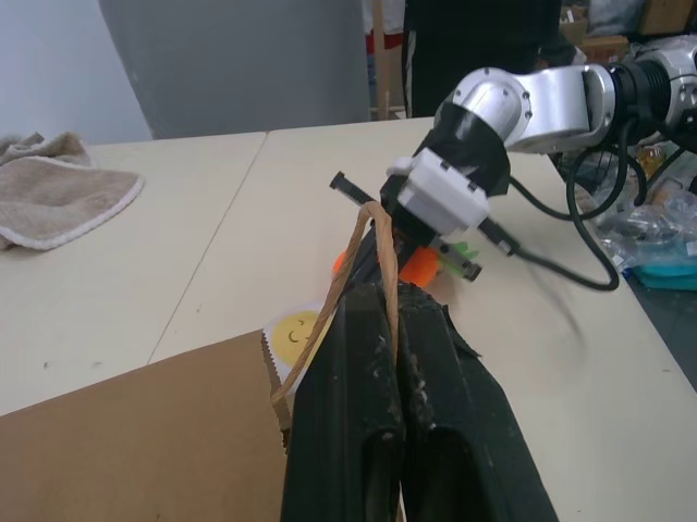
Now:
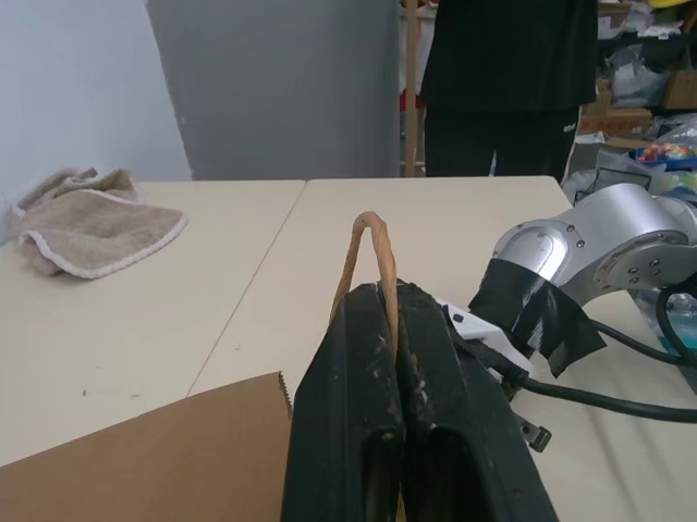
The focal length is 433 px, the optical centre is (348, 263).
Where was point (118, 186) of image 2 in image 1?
[68, 151]
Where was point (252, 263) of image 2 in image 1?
[212, 221]
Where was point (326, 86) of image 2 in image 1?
[283, 29]
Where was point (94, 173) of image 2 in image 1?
[39, 139]
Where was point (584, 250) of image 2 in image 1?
moved
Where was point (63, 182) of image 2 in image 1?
[6, 150]
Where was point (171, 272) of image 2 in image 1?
[129, 237]
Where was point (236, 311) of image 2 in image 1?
[197, 271]
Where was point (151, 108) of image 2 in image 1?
[97, 64]
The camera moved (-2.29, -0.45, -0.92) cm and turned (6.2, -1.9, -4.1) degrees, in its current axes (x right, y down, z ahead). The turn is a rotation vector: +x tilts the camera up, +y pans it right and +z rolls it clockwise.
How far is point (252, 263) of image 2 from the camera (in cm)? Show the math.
In image 1: (212, 221)
Lens distortion: small
Without the rotation = (212, 221) rotated by (-6.2, 1.9, 4.1) degrees = (230, 259)
Parallax in x = 230 - 252 = -22 px
Pixels from centre = 230 - 348 = -118 px
Depth = (focal length * move right - pixels from centre * move ahead) / parallax = (433 * (-2.29) - (-118) * (-0.92)) / (-22) = (-991.57 - 108.56) / (-22) = -1100.13 / (-22) = 50.0 cm
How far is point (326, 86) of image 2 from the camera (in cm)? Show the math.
In image 1: (283, 29)
Lens distortion: small
Without the rotation = (283, 29) rotated by (-6.2, 1.9, 4.1) degrees = (315, 84)
Parallax in x = 315 - 326 = -11 px
Pixels from centre = 315 - 348 = -33 px
Depth = (focal length * move right - pixels from centre * move ahead) / parallax = (433 * (-2.29) - (-33) * (-0.92)) / (-11) = (-991.57 - 30.36) / (-11) = -1021.93 / (-11) = 92.9 cm
